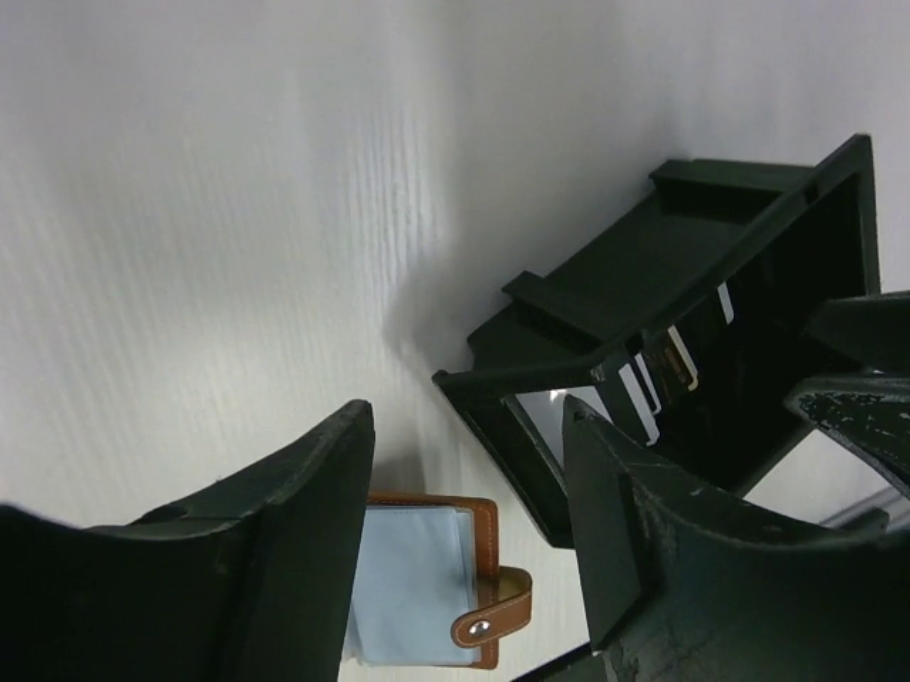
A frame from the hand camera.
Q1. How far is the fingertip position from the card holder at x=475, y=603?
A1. The card holder at x=475, y=603 lies roughly 13.9 centimeters from the fingertips.

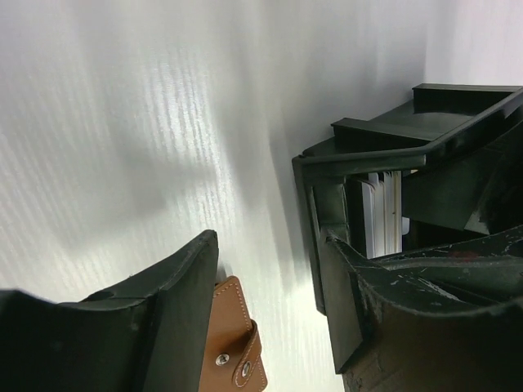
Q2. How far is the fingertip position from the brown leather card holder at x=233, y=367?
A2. The brown leather card holder at x=233, y=367 lies roughly 10.5 centimeters from the fingertips.

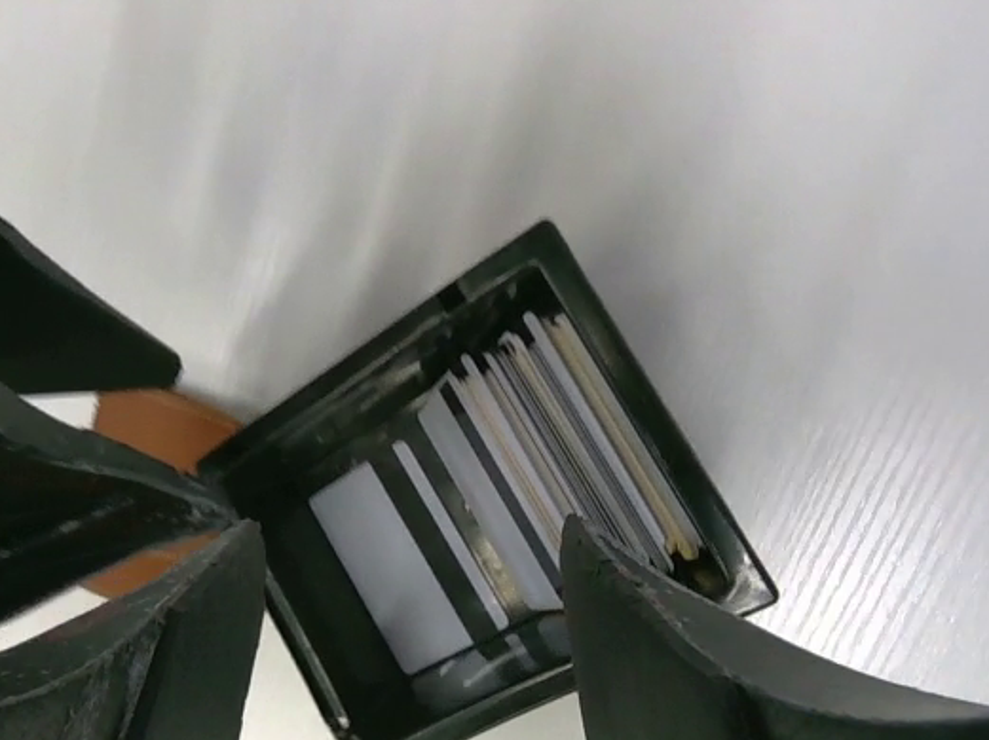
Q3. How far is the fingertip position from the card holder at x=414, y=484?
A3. The card holder at x=414, y=484 lies roughly 15.8 centimeters from the fingertips.

